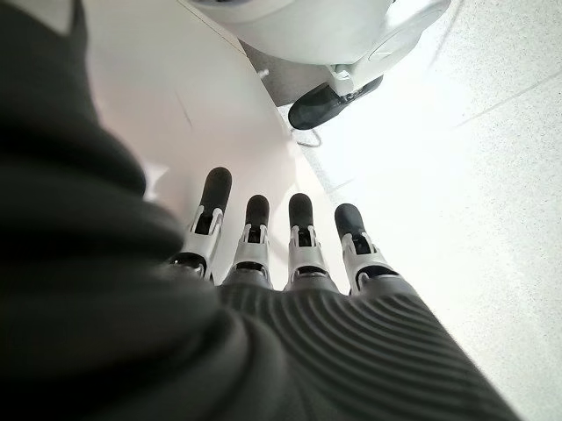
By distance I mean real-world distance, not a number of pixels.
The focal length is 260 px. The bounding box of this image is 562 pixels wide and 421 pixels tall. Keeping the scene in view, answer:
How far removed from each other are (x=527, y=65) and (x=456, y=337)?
1.693 feet

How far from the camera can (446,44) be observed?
42.4 cm

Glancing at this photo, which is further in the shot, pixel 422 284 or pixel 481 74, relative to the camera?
pixel 422 284

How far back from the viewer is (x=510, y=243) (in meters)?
0.474

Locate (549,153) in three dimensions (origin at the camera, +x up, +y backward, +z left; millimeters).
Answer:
(98, -423, -481)

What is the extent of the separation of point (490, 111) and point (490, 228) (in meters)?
0.206

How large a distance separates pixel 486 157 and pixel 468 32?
206mm

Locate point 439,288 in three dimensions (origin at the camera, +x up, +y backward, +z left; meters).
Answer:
(-0.155, -0.532, -0.366)

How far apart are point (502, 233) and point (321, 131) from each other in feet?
1.245

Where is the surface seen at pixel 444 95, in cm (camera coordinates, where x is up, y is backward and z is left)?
(20.0, -44.5, -31.6)

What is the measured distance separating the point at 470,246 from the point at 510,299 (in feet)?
0.435

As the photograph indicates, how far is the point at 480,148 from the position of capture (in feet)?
1.478

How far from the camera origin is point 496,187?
0.459 m

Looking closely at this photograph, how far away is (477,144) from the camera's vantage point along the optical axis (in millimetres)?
450

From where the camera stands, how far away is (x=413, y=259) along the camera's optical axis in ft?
1.742

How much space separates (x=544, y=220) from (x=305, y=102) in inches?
18.58

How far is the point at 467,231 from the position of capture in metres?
0.490

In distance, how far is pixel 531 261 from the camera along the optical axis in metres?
0.471

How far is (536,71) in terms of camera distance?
399mm
